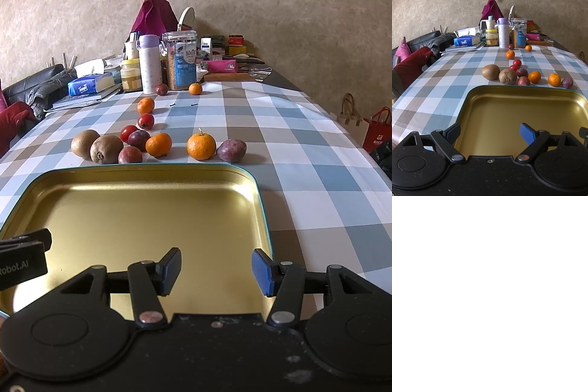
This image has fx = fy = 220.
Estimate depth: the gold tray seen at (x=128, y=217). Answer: 24.9 centimeters
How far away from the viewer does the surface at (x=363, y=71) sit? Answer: 131.7 centimeters
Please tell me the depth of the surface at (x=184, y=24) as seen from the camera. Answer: 77.9 centimeters
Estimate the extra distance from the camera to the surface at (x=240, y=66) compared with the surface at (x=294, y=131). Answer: 58.0 centimeters
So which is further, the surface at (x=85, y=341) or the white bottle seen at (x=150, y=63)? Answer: the white bottle seen at (x=150, y=63)
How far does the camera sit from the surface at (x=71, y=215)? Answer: 25.6 centimeters
